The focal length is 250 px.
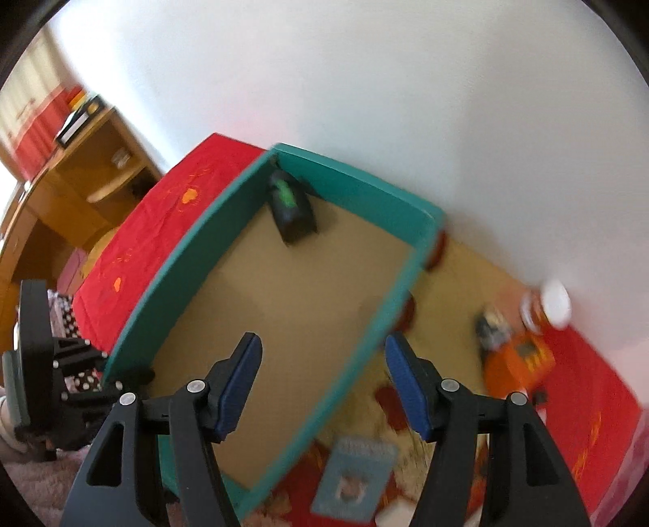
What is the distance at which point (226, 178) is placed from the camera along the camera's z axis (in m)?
0.308

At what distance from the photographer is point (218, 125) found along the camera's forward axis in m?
0.328

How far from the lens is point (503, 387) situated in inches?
5.52

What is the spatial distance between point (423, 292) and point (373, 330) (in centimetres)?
8.7

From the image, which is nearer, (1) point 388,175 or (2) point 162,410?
(2) point 162,410

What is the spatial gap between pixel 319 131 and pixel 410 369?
24.1cm

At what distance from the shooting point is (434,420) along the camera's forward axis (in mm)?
61

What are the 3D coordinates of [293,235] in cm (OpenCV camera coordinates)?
(-3.0, -3.6, 24.1)

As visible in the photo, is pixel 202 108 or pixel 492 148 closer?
pixel 492 148

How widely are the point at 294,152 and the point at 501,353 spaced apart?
264 millimetres

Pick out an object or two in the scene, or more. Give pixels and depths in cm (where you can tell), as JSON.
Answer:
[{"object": "white-lidded cup", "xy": [550, 304]}, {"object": "pale blue card", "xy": [353, 483], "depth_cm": 15.2}, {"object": "orange gadget", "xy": [521, 363], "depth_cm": 13.3}]

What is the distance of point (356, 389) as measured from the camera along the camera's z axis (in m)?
0.190

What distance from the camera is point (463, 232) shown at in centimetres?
22.0

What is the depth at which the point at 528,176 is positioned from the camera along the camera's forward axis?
0.416ft

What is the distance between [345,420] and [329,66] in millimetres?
296

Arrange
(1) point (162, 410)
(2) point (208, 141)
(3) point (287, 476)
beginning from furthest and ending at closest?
(2) point (208, 141) → (3) point (287, 476) → (1) point (162, 410)

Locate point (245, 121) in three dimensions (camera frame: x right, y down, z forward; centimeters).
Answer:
(-10.8, -20.6, 28.4)

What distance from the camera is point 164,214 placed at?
0.972 ft
